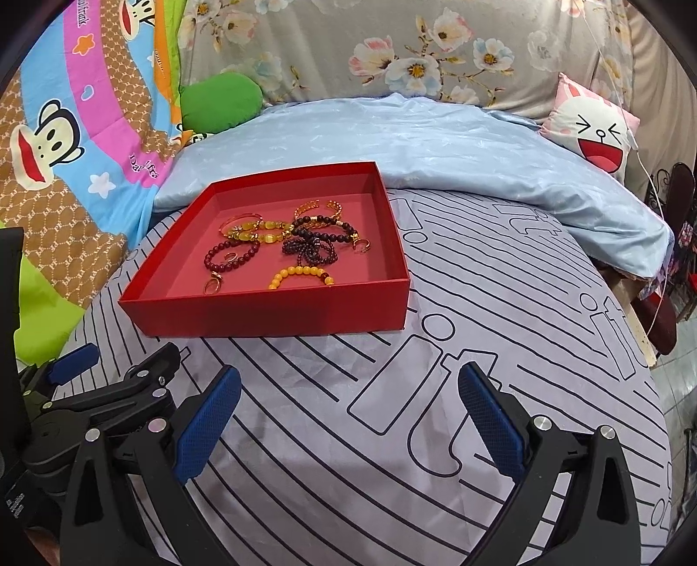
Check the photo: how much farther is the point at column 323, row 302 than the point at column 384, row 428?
Approx. 0.9 in.

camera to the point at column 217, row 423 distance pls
Approx. 3.1 in.

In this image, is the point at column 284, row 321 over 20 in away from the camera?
No.

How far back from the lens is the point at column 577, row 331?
Approx. 6.8 in.

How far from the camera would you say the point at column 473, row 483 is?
Approx. 4.5 in.

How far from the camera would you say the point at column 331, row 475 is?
Approx. 5.1 in.

